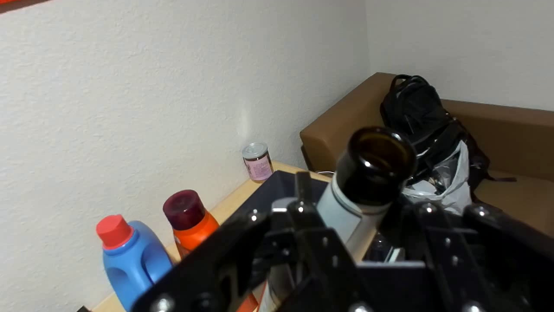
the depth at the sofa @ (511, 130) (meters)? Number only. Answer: 1.204
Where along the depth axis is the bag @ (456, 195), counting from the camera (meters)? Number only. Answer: 0.919
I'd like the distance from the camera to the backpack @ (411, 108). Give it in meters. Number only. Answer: 1.186
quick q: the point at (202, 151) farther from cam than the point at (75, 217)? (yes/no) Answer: yes
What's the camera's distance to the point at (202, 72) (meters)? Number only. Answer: 0.897
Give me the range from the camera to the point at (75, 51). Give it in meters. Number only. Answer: 0.671
